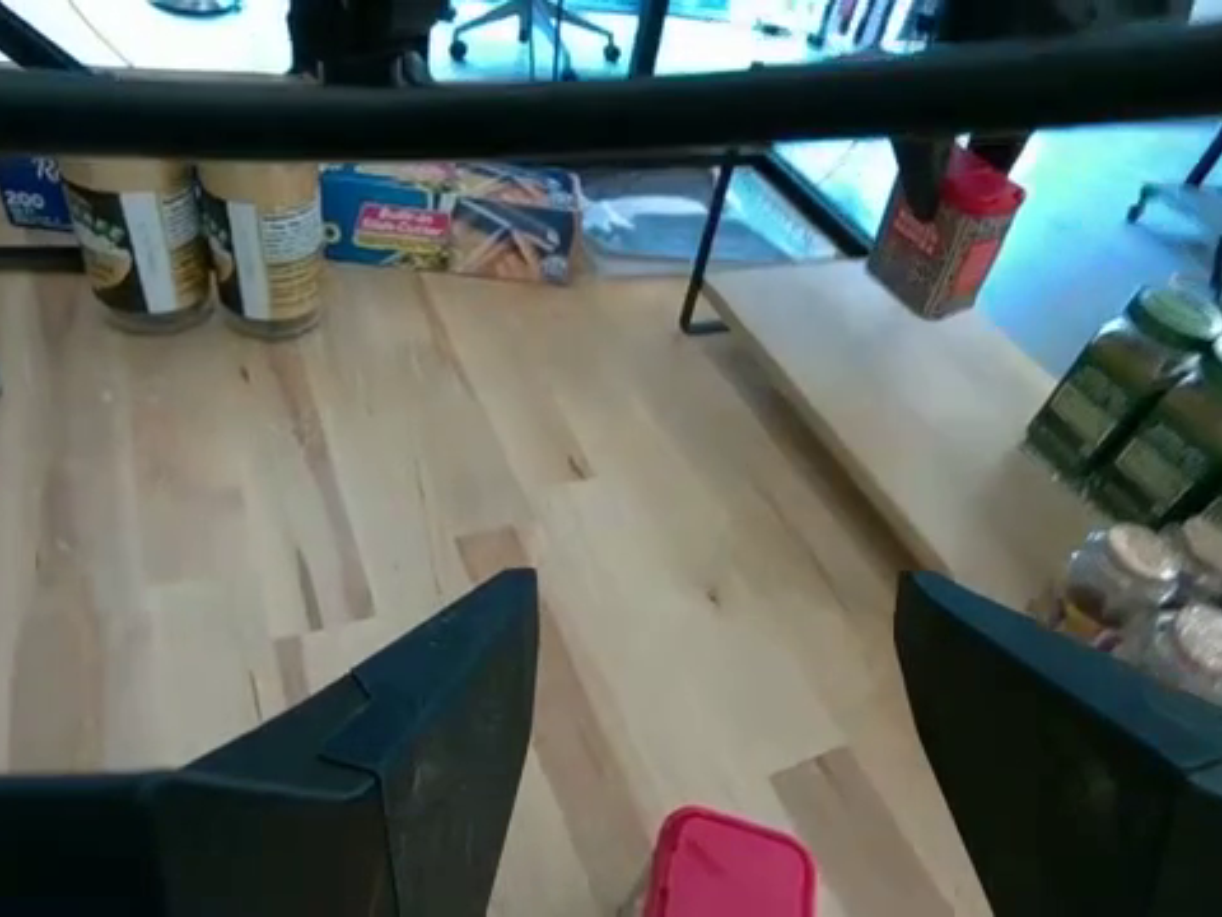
> If the image were displayed upside down on a monitor, which of the green-lidded jar at [1141, 355] or the white-lidded spice jar at [133, 194] would a viewer see further up the screen? Format: JSON
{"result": "the green-lidded jar"}
> Suppose the white-lidded spice jar at [133, 194] gets nudged to the right in the picture; would it end up more centred? Format: JSON
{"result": "yes"}
> If the image were mirrored left-to-right, which side would the white-lidded spice jar at [133, 194] be on relative to the green-lidded jar at [1141, 355], right or left? Format: JSON
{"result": "right"}
> If this picture were rotated 180 degrees, would the tan-lidded jar at [258, 194] end up to the left or right of the green-lidded jar at [1141, 355]? Format: JSON
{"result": "right"}
